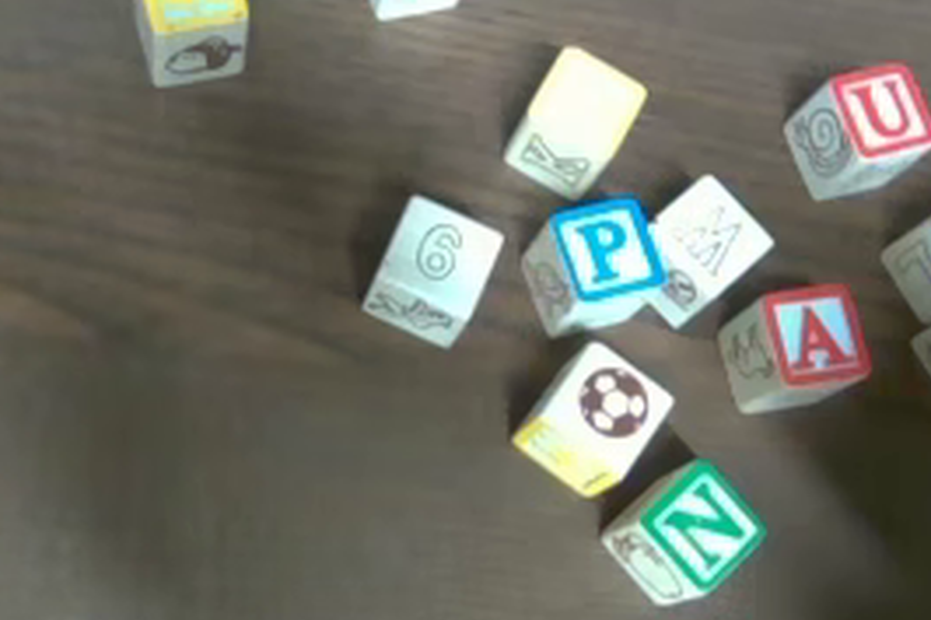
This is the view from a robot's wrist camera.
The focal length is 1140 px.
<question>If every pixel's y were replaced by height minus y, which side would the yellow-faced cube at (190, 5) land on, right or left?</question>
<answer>left</answer>
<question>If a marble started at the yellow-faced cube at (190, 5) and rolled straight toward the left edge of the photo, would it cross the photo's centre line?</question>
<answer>no</answer>
